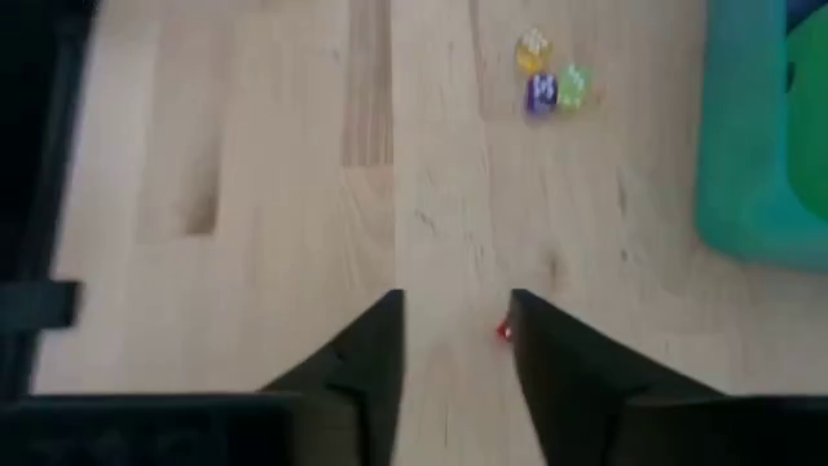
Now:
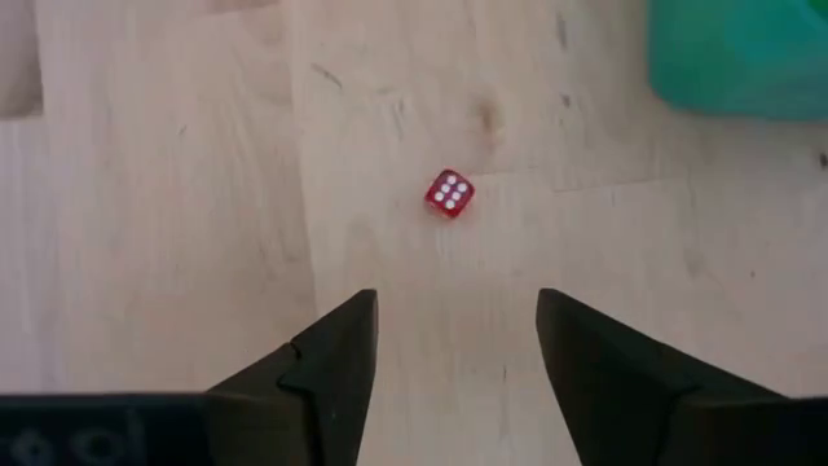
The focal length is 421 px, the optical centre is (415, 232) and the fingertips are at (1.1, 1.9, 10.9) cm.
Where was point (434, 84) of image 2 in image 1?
[510, 235]
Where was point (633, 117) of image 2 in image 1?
[686, 268]
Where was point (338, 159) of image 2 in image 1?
[427, 288]
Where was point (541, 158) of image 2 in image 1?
[601, 304]
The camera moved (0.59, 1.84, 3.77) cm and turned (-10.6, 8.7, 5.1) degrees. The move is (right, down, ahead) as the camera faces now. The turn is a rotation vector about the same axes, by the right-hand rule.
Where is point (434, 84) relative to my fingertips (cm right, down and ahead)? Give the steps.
Same point in image 1: (510, 235)
Lens distortion: small
Without the rotation = (510, 235) rotated by (10.6, -8.7, -5.1) degrees = (442, 151)
Parallax in y = 151 − 84 = 67 px
Pixels from centre = 151 − 232 = -81 px
Depth = (focal length × move down − pixels from centre × move ahead) ÷ parallax = (421 × 1.84 − (-81) × 3.77) ÷ 67 = (774.64 − (-305.37)) ÷ 67 = 1080.01 ÷ 67 = 16.1 cm
Right of the camera = (x − centre x) × depth ÷ focal length = (434 − 415) × 16.1 ÷ 421 = 0.7 cm
Down from the camera = (y − centre y) × depth ÷ focal length = (84 − 232) × 16.1 ÷ 421 = -5.7 cm
From the fingertips = (right, down, depth) − fingertips = (0.7, -5.7, 16.1) − (1.1, 1.9, 10.9) = (-0.4, -7.6, 5.2) cm
Between the fingers? no
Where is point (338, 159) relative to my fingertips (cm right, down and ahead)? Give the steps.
Same point in image 1: (427, 288)
Lens distortion: small
Without the rotation = (427, 288) rotated by (10.6, -8.7, -5.1) degrees = (364, 211)
Parallax in y = 211 − 159 = 52 px
Pixels from centre = 211 − 232 = -21 px
Depth = (focal length × move down − pixels from centre × move ahead) ÷ parallax = (421 × 1.84 − (-21) × 3.77) ÷ 52 = (774.64 − (-79.17)) ÷ 52 = 853.81 ÷ 52 = 16.4 cm
Right of the camera = (x − centre x) × depth ÷ focal length = (338 − 415) × 16.4 ÷ 421 = -3.0 cm
Down from the camera = (y − centre y) × depth ÷ focal length = (159 − 232) × 16.4 ÷ 421 = -2.8 cm
From the fingertips = (right, down, depth) − fingertips = (-3.0, -2.8, 16.4) − (1.1, 1.9, 10.9) = (-4.1, -4.7, 5.5) cm
Between the fingers? no
